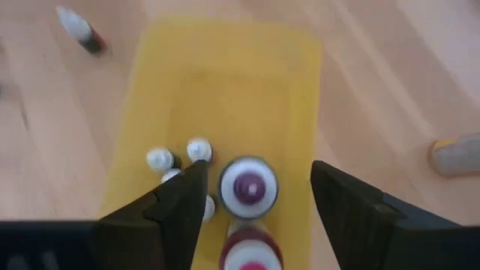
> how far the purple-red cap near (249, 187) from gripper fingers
About 1.1 cm straight-line.
